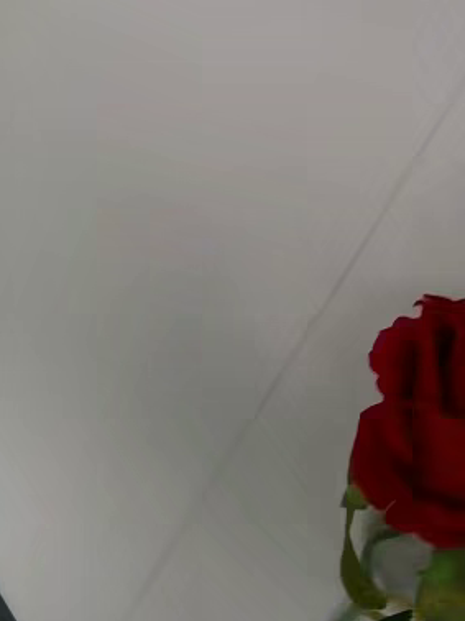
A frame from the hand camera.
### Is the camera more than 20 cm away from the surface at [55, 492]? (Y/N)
Y.

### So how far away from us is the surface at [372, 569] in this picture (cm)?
Looks like 26.7 cm.

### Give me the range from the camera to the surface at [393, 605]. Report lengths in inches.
Maybe 10.2 in.

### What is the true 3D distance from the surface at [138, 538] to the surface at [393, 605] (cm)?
Somewhere around 15.3 cm.

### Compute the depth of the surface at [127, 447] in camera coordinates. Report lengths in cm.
It's roughly 36.3 cm from the lens.

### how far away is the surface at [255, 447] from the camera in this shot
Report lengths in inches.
12.1 in from the camera.

